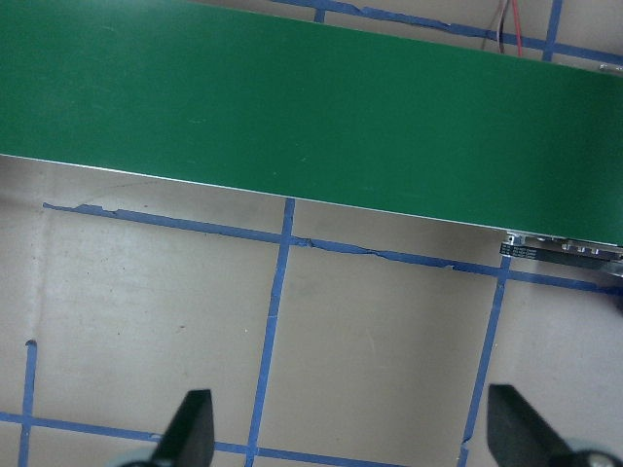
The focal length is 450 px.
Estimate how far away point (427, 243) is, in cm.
48.4
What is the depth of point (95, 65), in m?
0.38
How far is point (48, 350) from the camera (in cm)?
48.7
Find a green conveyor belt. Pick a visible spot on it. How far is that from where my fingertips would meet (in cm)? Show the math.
Where the fingertips would meet: pixel (346, 396), depth ≈ 16.0 cm
Green conveyor belt: pixel (171, 89), depth ≈ 38.8 cm
Ahead = object depth − fingertip depth = 38.8 − 16.0 = 22.8 cm
Right of the fingertips ≈ -13.3 cm
Down from the fingertips ≈ -18.1 cm
Distance = √(ahead² + right² + down²) = √(22.8² + (-13.3)² + (-18.1)²) = 32.0 cm
